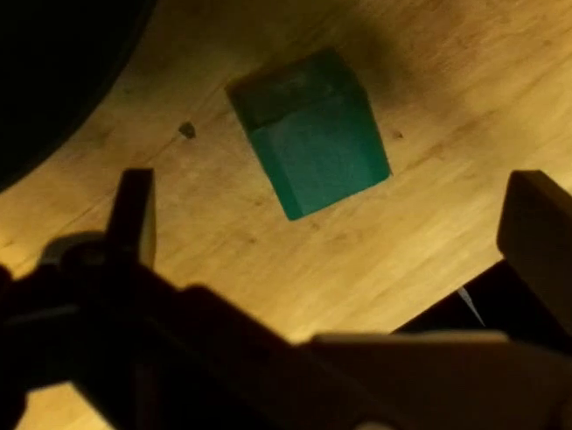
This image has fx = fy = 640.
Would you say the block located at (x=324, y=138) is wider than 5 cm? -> no
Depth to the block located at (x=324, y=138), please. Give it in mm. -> 201
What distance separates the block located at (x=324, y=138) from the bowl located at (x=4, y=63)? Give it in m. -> 0.097
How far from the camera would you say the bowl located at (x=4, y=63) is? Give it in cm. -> 17.2
